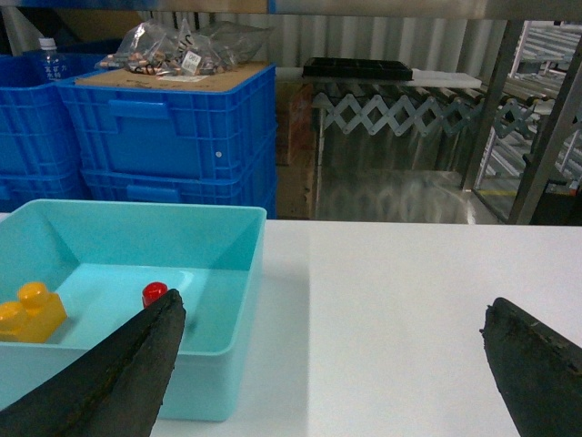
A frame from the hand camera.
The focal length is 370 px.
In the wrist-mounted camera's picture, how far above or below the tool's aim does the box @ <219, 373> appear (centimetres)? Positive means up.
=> -17.6
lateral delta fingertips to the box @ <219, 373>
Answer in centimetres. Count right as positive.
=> -7.1
